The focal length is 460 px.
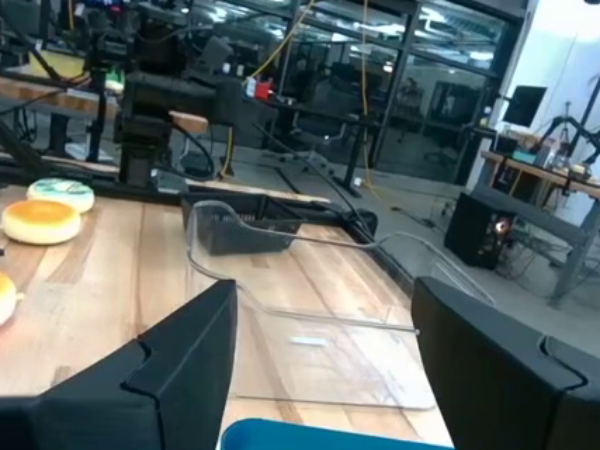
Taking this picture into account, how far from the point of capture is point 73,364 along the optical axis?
0.34 m

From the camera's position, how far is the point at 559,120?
11.970 feet

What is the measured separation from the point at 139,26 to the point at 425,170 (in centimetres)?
533.5

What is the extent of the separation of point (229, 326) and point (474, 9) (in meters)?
5.81

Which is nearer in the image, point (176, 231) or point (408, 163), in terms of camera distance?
point (176, 231)

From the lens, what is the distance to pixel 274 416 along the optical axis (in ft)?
1.13

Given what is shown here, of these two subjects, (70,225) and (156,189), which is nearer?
(70,225)

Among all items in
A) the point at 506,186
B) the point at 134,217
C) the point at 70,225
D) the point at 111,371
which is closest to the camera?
the point at 111,371

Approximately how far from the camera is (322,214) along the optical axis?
0.83 m

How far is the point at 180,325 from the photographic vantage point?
0.08m

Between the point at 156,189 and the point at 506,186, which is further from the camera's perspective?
the point at 506,186

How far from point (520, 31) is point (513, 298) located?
3566mm

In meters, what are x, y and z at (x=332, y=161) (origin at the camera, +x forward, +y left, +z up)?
(5.221, -0.366, 0.727)

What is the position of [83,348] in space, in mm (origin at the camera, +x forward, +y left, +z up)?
(364, 174, -99)

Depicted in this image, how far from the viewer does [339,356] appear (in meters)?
0.44

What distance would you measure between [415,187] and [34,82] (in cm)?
452.6

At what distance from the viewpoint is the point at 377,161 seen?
5508 mm

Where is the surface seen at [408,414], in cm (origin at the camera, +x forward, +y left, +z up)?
(38.5, -9.1, -15.9)

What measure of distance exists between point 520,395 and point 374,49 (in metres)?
5.15

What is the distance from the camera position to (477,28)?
16.790 ft

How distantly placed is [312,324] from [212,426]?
410 mm

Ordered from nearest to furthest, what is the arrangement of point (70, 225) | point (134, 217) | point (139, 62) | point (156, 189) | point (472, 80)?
1. point (70, 225)
2. point (139, 62)
3. point (134, 217)
4. point (156, 189)
5. point (472, 80)

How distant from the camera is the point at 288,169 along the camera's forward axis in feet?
16.59
